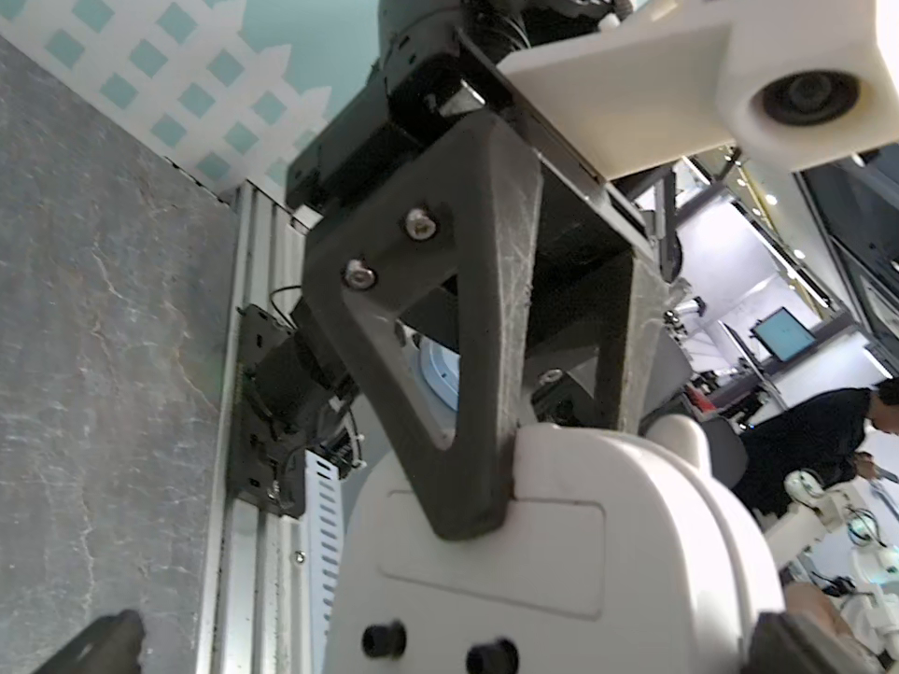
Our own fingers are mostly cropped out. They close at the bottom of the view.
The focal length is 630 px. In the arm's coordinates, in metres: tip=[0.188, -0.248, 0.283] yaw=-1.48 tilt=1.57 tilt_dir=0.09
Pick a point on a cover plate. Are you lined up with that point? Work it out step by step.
Cover plate: at (492, 557)
Spot straight below the gripper: below the image
Error right in the image ≈ 0.011 m
Error up in the image ≈ 0.022 m
Image right, in the arm's axes = (cos(yaw), sin(yaw)) = (cos(-1.48), sin(-1.48)) = (0.091, -0.996)
Image up, in the arm's axes = (-sin(yaw), cos(yaw)) = (0.996, 0.091)
Move = error right × image right + error up × image up = 0.011 × (0.091, -0.996) + 0.022 × (0.996, 0.091) = (0.023, -0.009) m
New position = tip + move = (0.188, -0.248) + (0.023, -0.009) = (0.211, -0.257) m
Length of the move = √(0.023² + (-0.009)²) = 0.025 m
Lined up (within 0.02 m)? 0.025 ≥ 0.02, so no
